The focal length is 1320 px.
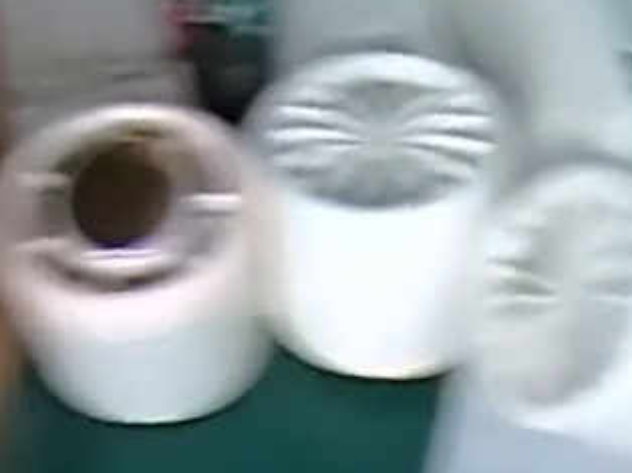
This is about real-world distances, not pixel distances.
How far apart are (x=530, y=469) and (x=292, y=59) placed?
0.12 metres

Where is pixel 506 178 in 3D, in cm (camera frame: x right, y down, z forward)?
(4.0, -1.2, 27.9)

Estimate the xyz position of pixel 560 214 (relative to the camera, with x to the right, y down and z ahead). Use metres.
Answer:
(0.050, -0.004, 0.269)

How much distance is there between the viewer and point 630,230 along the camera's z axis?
0.25 m

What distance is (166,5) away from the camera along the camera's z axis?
339mm

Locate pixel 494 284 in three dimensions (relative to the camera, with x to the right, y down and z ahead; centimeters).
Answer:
(3.7, 1.0, 27.5)

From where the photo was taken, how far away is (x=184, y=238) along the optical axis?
0.903ft

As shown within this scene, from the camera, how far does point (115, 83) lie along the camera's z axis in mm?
326

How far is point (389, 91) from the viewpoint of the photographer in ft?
0.96

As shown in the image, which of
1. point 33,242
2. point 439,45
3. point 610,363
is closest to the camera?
point 610,363

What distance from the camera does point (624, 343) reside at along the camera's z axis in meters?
0.24

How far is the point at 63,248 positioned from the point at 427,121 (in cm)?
8.2

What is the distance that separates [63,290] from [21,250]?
0.01 metres

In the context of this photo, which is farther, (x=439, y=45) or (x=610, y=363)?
(x=439, y=45)

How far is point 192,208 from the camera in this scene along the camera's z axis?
277 mm

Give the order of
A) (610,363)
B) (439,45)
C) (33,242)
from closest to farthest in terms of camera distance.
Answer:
(610,363)
(33,242)
(439,45)

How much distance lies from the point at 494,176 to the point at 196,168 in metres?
0.06

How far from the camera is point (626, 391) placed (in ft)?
0.81

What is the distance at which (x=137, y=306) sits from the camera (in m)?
0.27

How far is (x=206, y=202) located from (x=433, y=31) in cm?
8.7

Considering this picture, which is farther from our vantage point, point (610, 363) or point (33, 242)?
point (33, 242)

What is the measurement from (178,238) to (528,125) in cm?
8.0

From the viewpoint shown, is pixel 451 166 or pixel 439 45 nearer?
pixel 451 166
